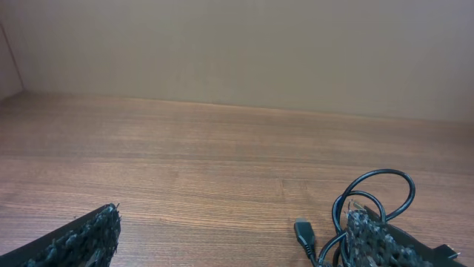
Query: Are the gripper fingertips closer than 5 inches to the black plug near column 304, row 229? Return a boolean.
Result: False
